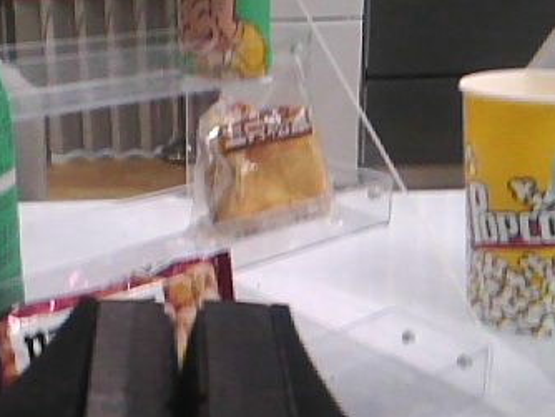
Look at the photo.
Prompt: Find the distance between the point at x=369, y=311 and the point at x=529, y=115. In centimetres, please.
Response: 19.6 centimetres

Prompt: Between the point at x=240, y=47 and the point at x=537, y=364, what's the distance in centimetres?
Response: 29.4 centimetres

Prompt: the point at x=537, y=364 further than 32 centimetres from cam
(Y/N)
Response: Y

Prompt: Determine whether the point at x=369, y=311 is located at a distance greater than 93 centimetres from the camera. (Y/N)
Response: N

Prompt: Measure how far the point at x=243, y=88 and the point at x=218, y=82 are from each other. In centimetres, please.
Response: 2.0 centimetres

